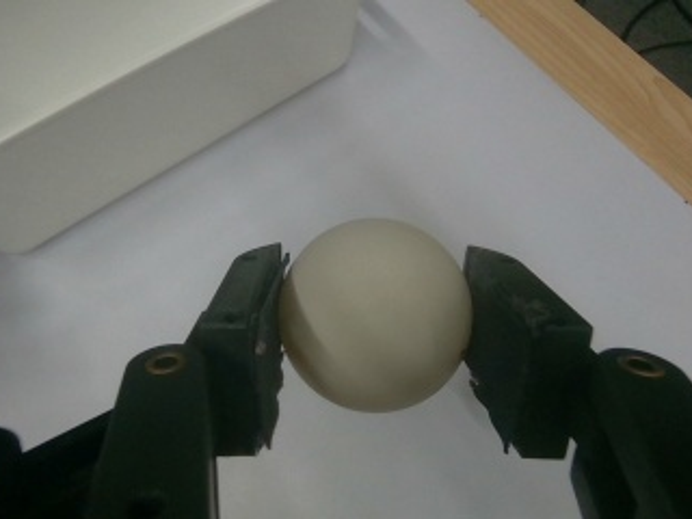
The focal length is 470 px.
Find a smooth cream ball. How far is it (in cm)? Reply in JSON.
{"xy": [375, 312], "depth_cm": 8.6}
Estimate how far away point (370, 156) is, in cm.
31.8
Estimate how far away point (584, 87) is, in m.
0.369
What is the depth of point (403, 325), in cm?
8.5
